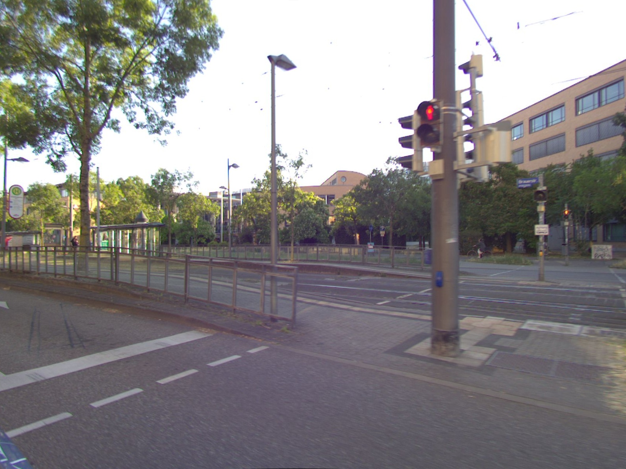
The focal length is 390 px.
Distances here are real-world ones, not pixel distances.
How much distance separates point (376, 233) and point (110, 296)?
3851cm

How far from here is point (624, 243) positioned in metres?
39.8

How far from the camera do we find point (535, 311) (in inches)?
305

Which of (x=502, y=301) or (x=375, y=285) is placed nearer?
(x=502, y=301)

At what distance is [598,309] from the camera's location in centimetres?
802

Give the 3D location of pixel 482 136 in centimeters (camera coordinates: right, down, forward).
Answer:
(212, -120, 499)

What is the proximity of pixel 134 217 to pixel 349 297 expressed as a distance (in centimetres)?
4752

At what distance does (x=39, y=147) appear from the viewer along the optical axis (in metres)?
13.7

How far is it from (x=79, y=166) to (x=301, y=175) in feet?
35.3

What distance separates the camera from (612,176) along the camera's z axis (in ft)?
71.9

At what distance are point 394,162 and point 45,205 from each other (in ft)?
127

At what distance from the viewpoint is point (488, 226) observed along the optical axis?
34.3 meters

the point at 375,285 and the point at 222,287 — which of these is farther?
the point at 375,285

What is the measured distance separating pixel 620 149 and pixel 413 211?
16.7 m

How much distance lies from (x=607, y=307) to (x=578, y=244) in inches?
1748

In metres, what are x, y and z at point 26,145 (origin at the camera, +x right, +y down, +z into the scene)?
(-10.04, -3.02, 13.22)

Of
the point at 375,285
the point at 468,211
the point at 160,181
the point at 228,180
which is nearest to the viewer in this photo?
the point at 375,285

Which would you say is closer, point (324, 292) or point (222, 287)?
point (222, 287)

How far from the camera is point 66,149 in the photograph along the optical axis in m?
14.3

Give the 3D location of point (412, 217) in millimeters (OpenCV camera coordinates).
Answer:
(7880, -1338, 31327)

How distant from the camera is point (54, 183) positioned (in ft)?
124

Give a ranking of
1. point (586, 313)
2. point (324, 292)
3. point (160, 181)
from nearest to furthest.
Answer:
point (586, 313) → point (324, 292) → point (160, 181)

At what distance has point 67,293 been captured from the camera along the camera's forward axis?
1018 cm
